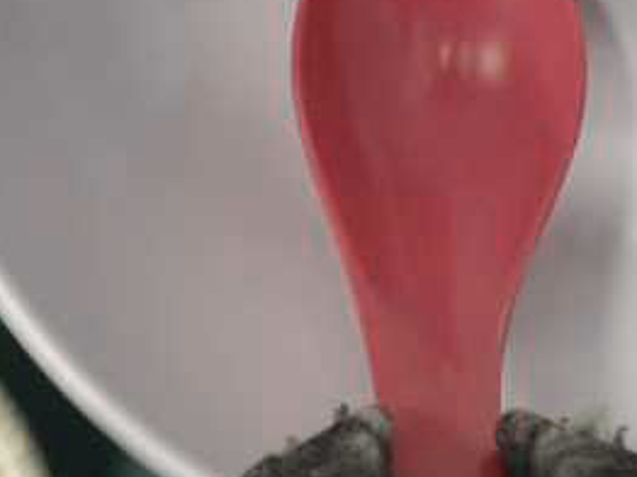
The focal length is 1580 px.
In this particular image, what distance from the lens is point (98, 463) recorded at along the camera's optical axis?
0.842 ft

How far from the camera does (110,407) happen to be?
18.2 cm

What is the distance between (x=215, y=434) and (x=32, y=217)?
0.110 feet

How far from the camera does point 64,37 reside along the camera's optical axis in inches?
7.81

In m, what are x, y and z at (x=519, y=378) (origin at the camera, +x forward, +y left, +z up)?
(0.203, -0.026, -0.018)

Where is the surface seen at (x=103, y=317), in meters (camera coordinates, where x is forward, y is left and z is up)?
(0.188, 0.026, -0.009)

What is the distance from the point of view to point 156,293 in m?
0.20

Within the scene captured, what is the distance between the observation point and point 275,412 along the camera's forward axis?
193mm

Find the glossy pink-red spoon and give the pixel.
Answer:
(438, 88)

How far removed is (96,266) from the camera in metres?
0.19

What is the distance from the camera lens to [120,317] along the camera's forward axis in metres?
0.19

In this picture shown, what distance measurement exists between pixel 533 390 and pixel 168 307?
0.05 meters

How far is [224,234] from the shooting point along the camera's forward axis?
0.21 m
